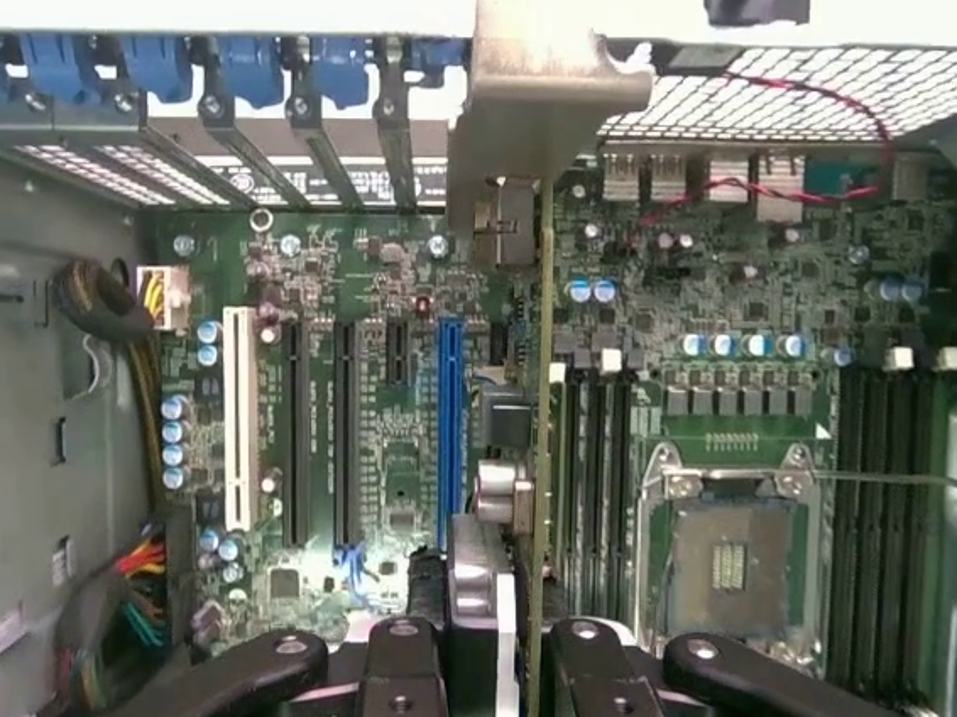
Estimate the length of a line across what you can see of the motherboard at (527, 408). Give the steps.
Physical size ≈ 30.5 cm
Edge pixels: (165, 400), (926, 417)
Size in the image = √((926 − 165)² + (417 − 400)²) = 761 px
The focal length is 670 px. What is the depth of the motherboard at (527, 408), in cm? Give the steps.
Depth = focal length × physical size ÷ size in the image = 670 × 30.5 ÷ 761 = 26.9 cm
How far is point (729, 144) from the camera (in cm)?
23.0
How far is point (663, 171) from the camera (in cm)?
24.8
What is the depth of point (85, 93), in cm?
14.8
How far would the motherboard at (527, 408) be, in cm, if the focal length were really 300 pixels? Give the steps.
Depth = focal length × physical size ÷ size in the image = 300 × 30.5 ÷ 761 = 12.0 cm
